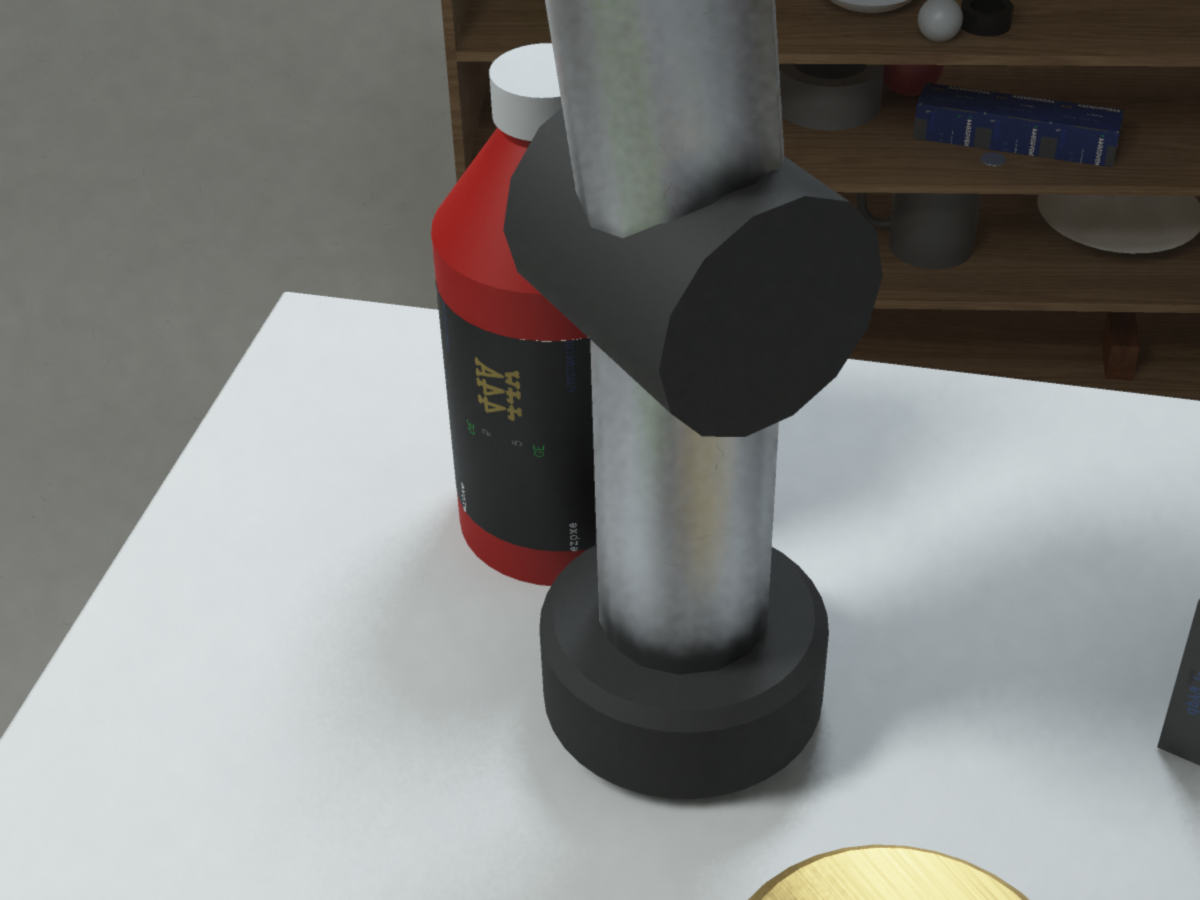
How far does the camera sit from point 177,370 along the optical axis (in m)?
2.142

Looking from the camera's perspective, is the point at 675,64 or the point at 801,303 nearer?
the point at 675,64

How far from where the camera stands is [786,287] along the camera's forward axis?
379mm

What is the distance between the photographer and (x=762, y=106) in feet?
1.188

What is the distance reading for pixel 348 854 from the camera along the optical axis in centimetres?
46.3

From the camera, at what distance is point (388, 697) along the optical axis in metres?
0.505

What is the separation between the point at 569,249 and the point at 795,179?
53mm

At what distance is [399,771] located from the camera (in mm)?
484

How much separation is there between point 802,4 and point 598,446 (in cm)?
130.2

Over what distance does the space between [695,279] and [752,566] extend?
108 millimetres

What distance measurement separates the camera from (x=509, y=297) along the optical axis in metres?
0.471

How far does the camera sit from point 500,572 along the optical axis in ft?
1.783

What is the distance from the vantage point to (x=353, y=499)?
0.571 m

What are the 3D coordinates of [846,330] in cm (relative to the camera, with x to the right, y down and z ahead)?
(5.6, -2.7, 39.9)

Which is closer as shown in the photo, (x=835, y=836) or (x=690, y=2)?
(x=690, y=2)

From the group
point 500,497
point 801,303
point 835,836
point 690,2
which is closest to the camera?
point 690,2

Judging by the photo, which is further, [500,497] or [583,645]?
[500,497]

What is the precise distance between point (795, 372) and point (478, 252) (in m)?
0.114

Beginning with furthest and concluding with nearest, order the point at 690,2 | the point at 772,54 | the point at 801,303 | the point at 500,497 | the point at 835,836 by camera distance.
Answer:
the point at 500,497, the point at 835,836, the point at 801,303, the point at 772,54, the point at 690,2

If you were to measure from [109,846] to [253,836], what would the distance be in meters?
0.038

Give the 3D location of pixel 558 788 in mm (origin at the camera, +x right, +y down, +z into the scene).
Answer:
(-11, 92, 479)

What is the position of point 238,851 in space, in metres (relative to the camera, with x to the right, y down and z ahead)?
(-0.096, 0.107, 0.465)

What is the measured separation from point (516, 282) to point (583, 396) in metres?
0.041
